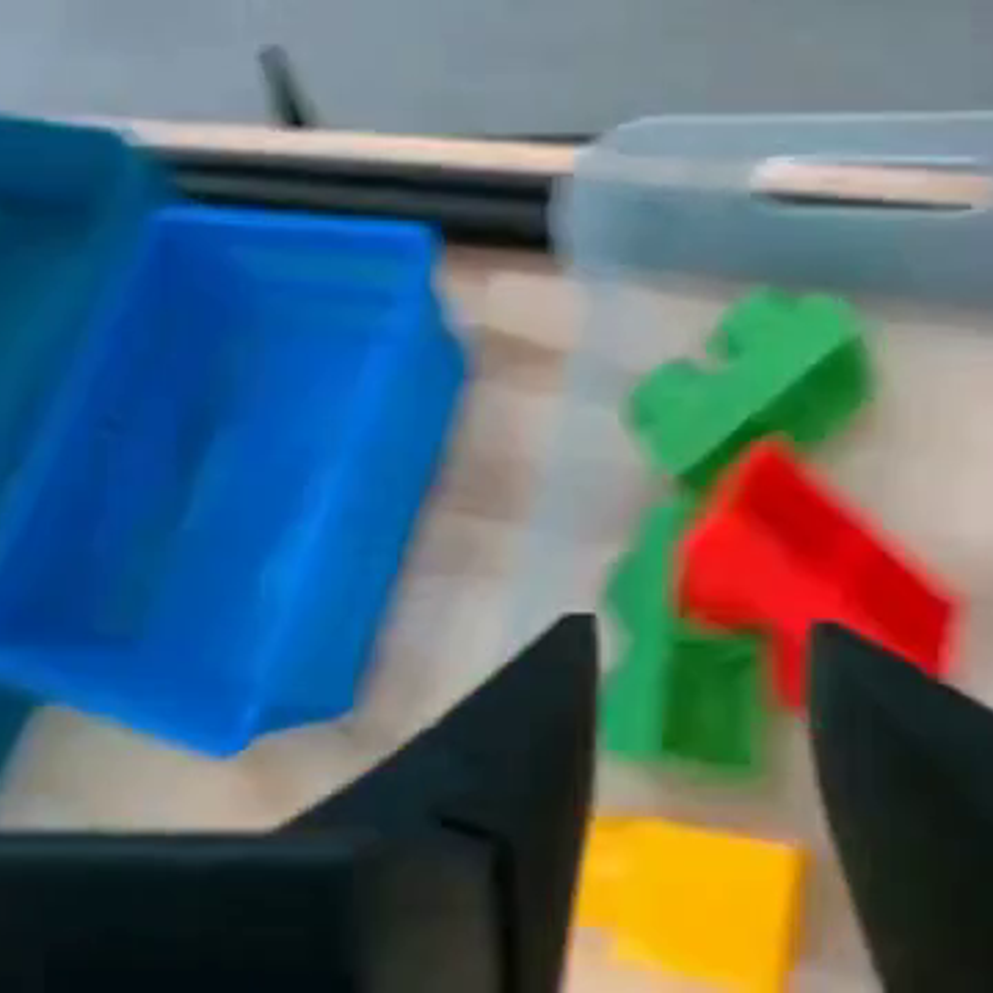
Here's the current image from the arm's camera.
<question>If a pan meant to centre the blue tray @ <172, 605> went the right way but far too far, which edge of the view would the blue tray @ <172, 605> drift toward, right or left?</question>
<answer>right</answer>
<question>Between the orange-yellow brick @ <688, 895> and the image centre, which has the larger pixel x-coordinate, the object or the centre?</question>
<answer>the object</answer>
